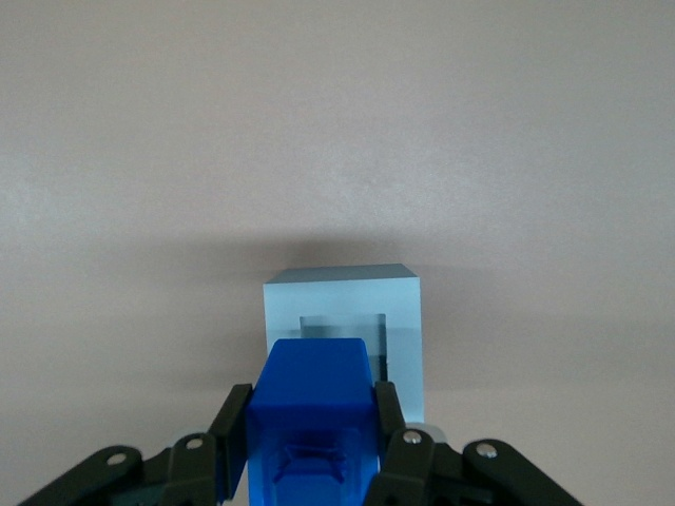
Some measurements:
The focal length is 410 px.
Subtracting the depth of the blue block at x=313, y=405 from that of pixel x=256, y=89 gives 16.9 centimeters.
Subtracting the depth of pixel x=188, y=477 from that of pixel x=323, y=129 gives 21.3 centimeters.
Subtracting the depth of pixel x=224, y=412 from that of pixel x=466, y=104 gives 17.6 centimeters.
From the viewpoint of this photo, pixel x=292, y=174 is 30.7 centimeters away.
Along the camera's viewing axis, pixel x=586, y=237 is 30.9 centimeters out.
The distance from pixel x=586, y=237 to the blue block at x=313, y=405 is 27.0 centimeters.
